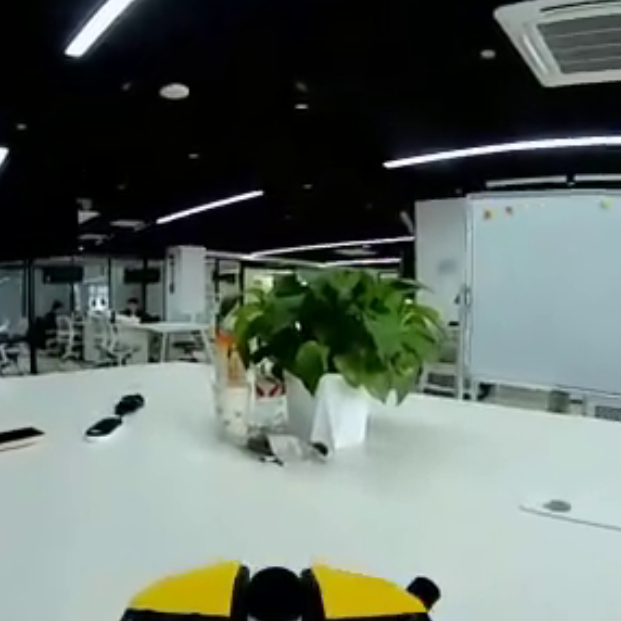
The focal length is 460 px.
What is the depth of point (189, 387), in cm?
137.0
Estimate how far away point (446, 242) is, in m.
4.853
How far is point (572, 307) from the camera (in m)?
1.089
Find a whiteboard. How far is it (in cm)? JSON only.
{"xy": [578, 274], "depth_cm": 106.3}
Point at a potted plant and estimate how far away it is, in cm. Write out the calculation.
Location: (346, 335)
Edge pixels: (295, 276), (387, 400)
Size in the image = sqrt((387 - 295)^2 + (400 - 276)^2) = 154 px
Real size: about 24.6 cm
Distance = focal length * real size / size in the image = 460 * 24.6 / 154 = 73.5 cm
